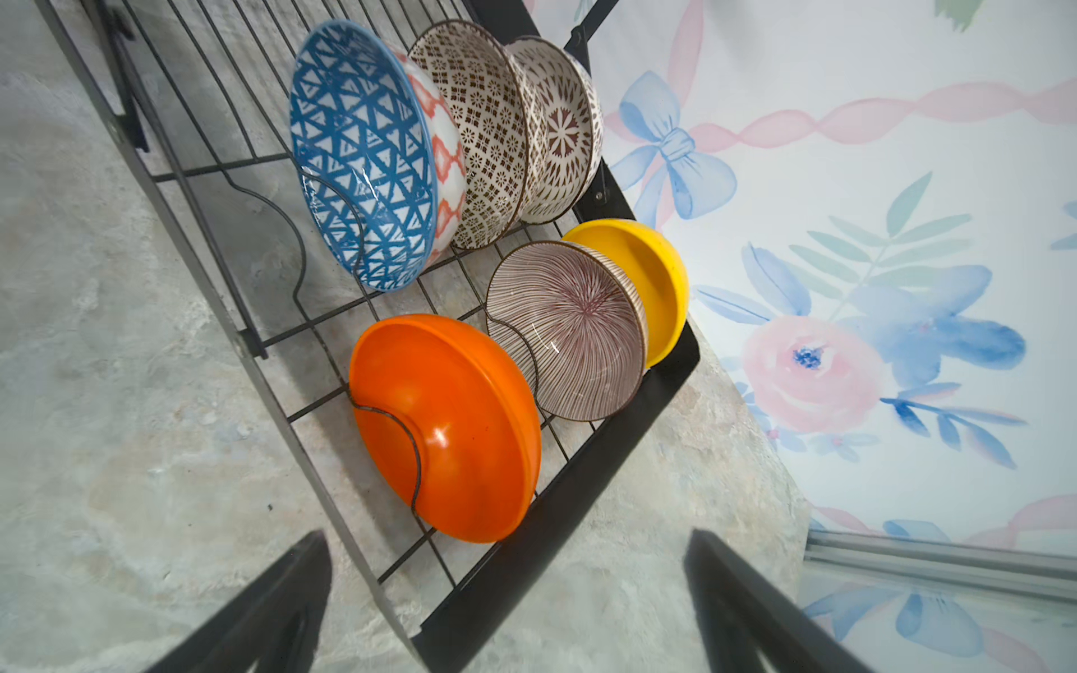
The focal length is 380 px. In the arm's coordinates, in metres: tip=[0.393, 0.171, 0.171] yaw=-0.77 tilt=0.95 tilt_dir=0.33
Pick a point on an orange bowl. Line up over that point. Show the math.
Orange bowl: pixel (432, 370)
Spot straight below the gripper: (360, 514)
Error right in the image: about 0.011 m
Error up in the image: about 0.065 m
Image right, in the arm's axes = (cos(yaw), sin(yaw)) = (cos(-0.77), sin(-0.77)) = (0.718, -0.696)
Image up, in the arm's axes = (-sin(yaw), cos(yaw)) = (0.696, 0.718)
Move = error right * image right + error up * image up = 0.011 * (0.718, -0.696) + 0.065 * (0.696, 0.718) = (0.053, 0.039) m
Goal = tip + move = (0.393, 0.171) + (0.053, 0.039) = (0.446, 0.210) m
Length of the move = sqrt(0.053^2 + 0.039^2) = 0.066 m
Lined up before the move (within 0.02 m)? 0.066 >= 0.02, so no
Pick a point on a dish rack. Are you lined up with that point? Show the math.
Dish rack: pixel (185, 71)
Spot straight below the gripper: (360, 514)
Error right in the image: about -0.129 m
Error up in the image: about 0.233 m
Image right, in the arm's axes = (cos(yaw), sin(yaw)) = (cos(-0.77), sin(-0.77)) = (0.718, -0.696)
Image up, in the arm's axes = (-sin(yaw), cos(yaw)) = (0.696, 0.718)
Move = error right * image right + error up * image up = -0.129 * (0.718, -0.696) + 0.233 * (0.696, 0.718) = (0.070, 0.257) m
Goal = tip + move = (0.393, 0.171) + (0.070, 0.257) = (0.463, 0.428) m
Length of the move = sqrt(0.070^2 + 0.257^2) = 0.266 m
Lined up (within 0.02 m)? 0.266 >= 0.02, so no
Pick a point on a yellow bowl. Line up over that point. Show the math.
Yellow bowl: pixel (637, 248)
Spot straight below the gripper: (360, 514)
Error right in the image: about 0.144 m
Error up in the image: about 0.159 m
Image right, in the arm's axes = (cos(yaw), sin(yaw)) = (cos(-0.77), sin(-0.77)) = (0.718, -0.696)
Image up, in the arm's axes = (-sin(yaw), cos(yaw)) = (0.696, 0.718)
Move = error right * image right + error up * image up = 0.144 * (0.718, -0.696) + 0.159 * (0.696, 0.718) = (0.214, 0.014) m
Goal = tip + move = (0.393, 0.171) + (0.214, 0.014) = (0.607, 0.185) m
Length of the move = sqrt(0.214^2 + 0.014^2) = 0.214 m
Lined up before the move (within 0.02 m)? 0.214 >= 0.02, so no
